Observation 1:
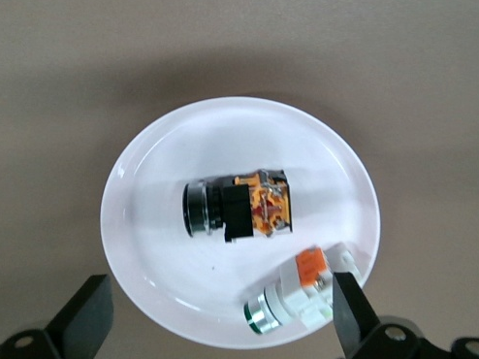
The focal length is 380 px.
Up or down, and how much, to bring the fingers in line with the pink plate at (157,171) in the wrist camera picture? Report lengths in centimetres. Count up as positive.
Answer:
3.0
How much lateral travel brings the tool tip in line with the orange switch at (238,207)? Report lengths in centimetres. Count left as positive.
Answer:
-0.6
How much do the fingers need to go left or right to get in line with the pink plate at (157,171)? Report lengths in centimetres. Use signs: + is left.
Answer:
4.8
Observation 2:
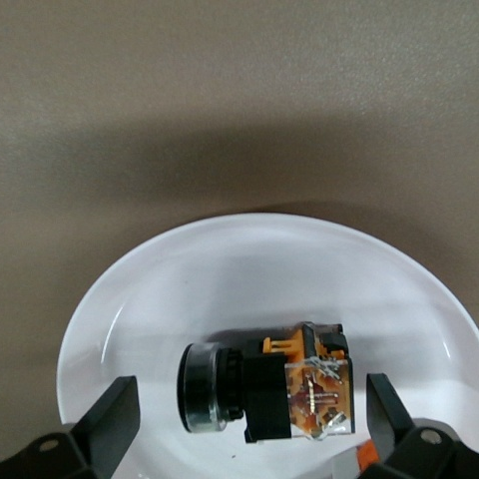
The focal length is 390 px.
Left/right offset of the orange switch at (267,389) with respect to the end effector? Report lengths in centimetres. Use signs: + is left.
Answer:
-0.7
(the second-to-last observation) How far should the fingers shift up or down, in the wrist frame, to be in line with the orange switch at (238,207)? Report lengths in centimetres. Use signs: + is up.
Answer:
1.3
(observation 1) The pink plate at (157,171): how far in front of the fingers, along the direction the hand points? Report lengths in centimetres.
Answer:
9.4
